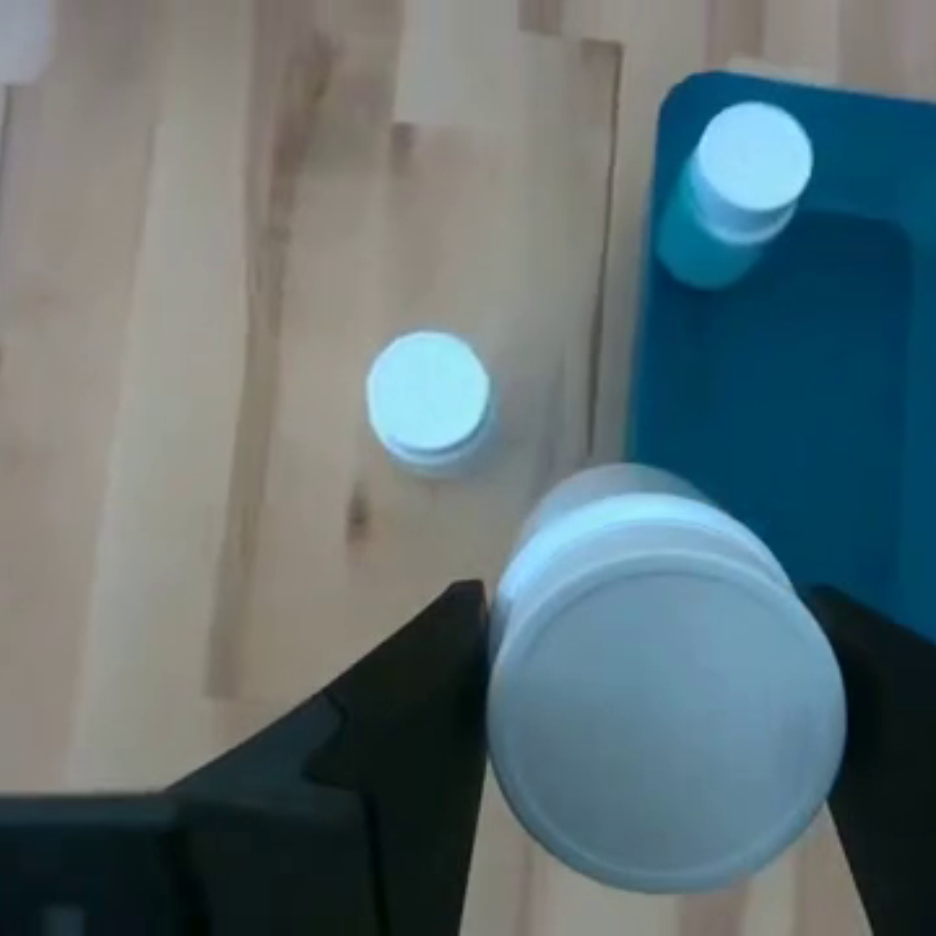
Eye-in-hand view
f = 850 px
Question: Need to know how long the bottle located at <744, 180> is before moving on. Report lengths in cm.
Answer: About 6.9 cm.

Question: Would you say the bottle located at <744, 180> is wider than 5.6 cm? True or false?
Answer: false

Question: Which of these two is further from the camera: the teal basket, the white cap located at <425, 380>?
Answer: I think the teal basket.

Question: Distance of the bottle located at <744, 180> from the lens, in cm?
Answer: Looks like 25.8 cm.

